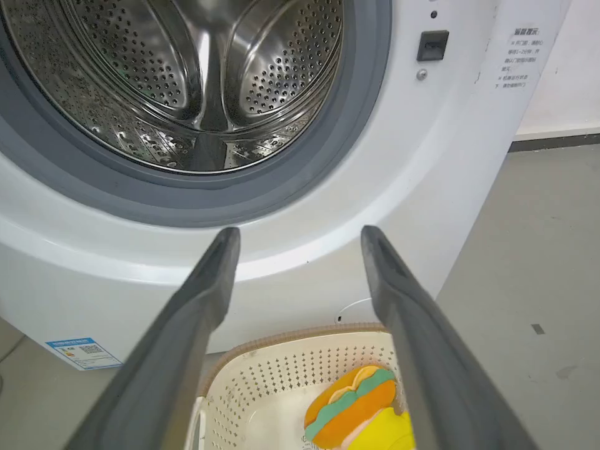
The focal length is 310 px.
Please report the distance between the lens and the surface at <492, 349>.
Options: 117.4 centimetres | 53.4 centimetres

53.4 centimetres

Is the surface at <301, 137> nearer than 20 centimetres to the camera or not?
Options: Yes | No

No

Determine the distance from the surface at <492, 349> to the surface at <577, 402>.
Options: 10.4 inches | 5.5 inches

5.5 inches

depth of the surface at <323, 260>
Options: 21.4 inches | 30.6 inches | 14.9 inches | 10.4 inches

14.9 inches

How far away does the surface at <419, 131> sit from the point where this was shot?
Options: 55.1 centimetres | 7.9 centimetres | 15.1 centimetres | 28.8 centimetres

28.8 centimetres

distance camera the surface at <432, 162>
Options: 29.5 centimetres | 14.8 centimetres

29.5 centimetres

